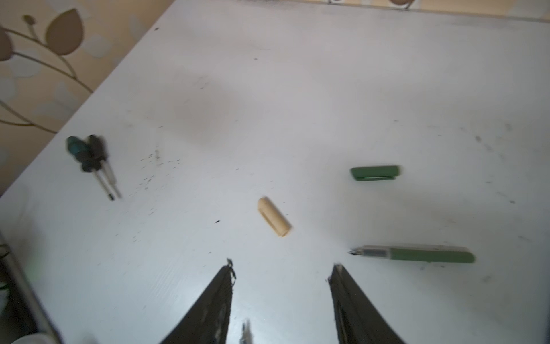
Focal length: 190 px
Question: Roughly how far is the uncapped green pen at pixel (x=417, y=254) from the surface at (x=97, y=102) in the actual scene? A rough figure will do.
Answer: Somewhere around 0.70 meters.

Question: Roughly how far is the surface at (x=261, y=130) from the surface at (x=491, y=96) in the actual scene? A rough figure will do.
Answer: Somewhere around 0.33 meters.

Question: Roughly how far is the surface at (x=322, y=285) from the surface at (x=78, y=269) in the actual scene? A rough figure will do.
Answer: Somewhere around 0.39 meters.

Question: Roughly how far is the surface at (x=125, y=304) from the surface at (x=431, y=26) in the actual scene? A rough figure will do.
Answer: Somewhere around 0.63 meters.

